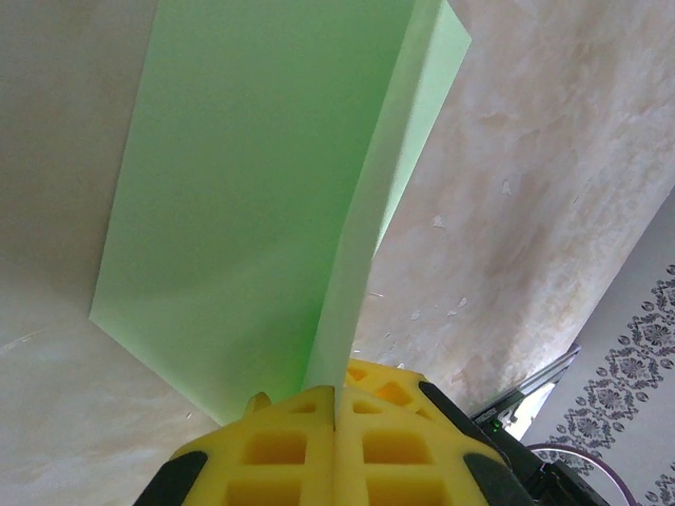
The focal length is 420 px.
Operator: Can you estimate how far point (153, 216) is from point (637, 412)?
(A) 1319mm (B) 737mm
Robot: (B) 737mm
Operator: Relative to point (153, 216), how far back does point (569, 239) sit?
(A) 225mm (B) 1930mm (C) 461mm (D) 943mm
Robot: (A) 225mm
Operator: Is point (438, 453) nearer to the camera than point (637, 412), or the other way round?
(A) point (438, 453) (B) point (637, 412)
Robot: (A) point (438, 453)
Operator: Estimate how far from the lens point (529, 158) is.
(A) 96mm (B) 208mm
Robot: (B) 208mm
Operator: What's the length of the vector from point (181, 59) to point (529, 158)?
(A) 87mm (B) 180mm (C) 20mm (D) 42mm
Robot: (B) 180mm
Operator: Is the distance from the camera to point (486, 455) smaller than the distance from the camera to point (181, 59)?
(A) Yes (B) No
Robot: (A) Yes
